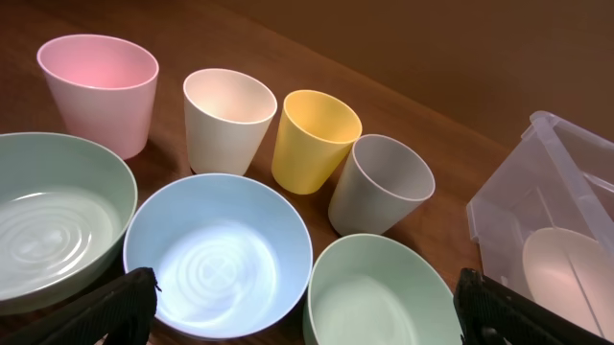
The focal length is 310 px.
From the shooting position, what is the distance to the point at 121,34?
413 mm

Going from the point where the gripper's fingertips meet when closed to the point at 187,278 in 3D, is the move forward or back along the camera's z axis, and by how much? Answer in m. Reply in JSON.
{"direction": "forward", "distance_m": 0.123}

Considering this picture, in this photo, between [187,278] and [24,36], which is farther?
[24,36]

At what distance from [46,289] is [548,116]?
43.9 centimetres

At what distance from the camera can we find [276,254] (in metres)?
0.247

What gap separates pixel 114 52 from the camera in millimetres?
257

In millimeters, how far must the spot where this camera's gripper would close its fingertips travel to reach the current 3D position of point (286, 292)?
131

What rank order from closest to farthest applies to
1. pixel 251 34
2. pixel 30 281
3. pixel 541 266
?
1. pixel 30 281
2. pixel 541 266
3. pixel 251 34

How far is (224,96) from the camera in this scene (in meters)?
0.285

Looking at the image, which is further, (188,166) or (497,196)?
(497,196)

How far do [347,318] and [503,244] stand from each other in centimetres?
17.8

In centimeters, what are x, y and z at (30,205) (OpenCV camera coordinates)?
(-19.5, 2.3, 21.7)

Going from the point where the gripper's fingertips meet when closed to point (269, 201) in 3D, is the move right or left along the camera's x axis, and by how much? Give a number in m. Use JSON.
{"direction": "left", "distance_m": 0.030}

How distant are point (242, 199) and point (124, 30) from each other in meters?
0.342

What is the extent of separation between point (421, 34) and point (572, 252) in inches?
16.36

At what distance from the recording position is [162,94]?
13.96 inches

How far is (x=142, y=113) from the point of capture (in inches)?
9.74

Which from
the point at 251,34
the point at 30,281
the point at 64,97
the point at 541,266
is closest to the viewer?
the point at 30,281

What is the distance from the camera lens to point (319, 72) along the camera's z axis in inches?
20.83

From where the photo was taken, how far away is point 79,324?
65 millimetres

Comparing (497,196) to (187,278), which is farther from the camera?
(497,196)

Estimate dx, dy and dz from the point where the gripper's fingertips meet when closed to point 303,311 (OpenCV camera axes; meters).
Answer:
(-0.002, 0.062, 0.118)

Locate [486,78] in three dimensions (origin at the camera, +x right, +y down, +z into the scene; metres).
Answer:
(0.306, -0.163, 0.528)

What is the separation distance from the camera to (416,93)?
0.577 m

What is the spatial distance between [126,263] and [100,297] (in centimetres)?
11.5

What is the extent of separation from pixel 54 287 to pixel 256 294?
0.390 feet

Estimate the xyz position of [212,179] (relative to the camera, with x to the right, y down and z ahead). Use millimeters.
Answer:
(-72, 5, 235)
